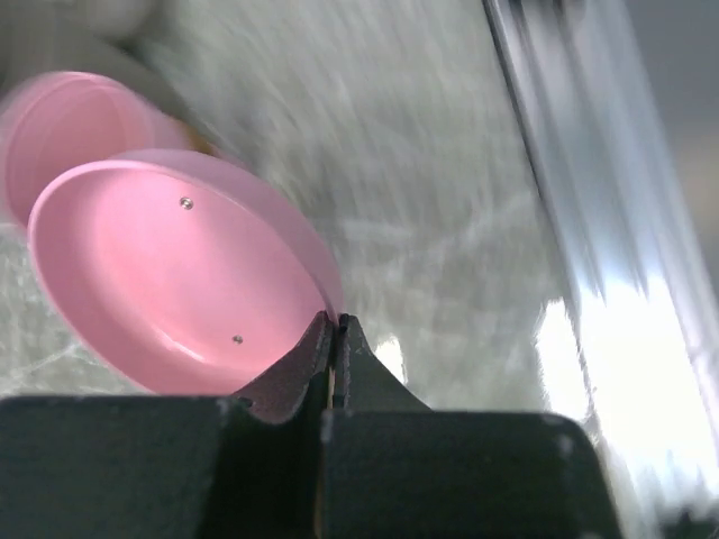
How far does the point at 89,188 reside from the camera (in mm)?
136

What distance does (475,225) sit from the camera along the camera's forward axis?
1.173 feet

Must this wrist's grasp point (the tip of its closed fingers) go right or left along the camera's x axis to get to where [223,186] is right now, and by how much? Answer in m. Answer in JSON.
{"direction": "left", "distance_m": 0.032}

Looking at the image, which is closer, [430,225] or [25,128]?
[25,128]

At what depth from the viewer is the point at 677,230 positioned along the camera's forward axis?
32.9 cm

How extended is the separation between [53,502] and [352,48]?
0.412m

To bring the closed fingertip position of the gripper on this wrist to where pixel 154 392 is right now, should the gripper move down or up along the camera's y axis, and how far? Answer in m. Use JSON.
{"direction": "down", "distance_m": 0.029}

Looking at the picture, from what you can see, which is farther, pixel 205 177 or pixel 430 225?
pixel 430 225

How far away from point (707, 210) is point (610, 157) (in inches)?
3.11

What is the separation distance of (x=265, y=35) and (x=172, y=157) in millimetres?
329

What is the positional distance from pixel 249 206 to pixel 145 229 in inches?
2.04

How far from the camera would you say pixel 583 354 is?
339 millimetres

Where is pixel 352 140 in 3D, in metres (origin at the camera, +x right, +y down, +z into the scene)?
(-0.005, -0.113, 0.379)

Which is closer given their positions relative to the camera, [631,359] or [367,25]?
[631,359]

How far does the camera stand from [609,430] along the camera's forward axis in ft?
1.093

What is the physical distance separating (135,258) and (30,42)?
0.739ft

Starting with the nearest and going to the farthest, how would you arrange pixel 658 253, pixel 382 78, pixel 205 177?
pixel 205 177 < pixel 658 253 < pixel 382 78

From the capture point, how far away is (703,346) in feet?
1.059

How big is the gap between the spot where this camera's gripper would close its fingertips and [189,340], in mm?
71

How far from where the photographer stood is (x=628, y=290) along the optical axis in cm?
33.4

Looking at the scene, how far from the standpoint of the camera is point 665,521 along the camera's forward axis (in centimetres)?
32.4

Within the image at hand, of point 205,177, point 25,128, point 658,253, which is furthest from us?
point 658,253

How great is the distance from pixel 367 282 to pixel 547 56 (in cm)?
23.4

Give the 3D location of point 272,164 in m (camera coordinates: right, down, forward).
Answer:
(-0.076, -0.096, 0.392)

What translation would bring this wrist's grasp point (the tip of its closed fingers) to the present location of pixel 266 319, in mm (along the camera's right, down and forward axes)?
(-28, 0, 15)

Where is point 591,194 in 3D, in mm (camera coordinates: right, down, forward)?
(183, -61, 342)

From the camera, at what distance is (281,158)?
1.281 ft
